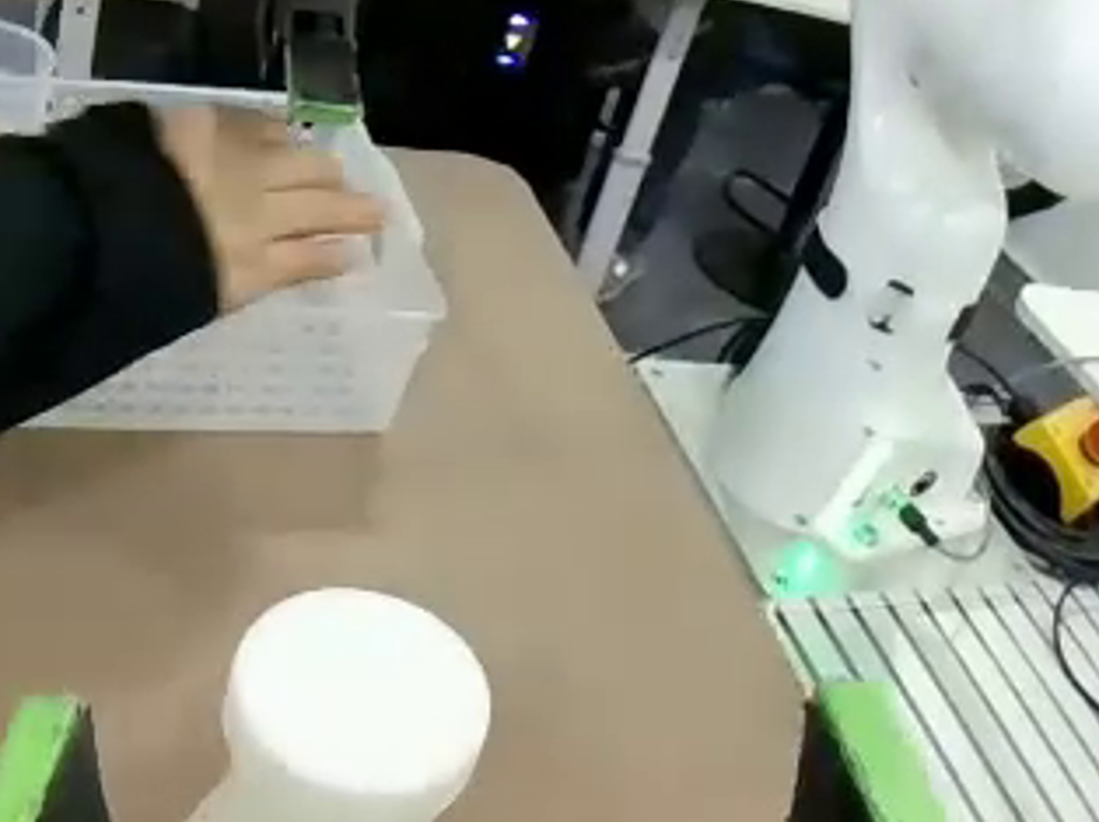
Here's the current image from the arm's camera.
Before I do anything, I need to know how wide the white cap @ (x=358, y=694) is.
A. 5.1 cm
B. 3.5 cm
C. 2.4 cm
A.
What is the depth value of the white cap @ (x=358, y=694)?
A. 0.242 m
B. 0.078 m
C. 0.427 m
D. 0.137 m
A.
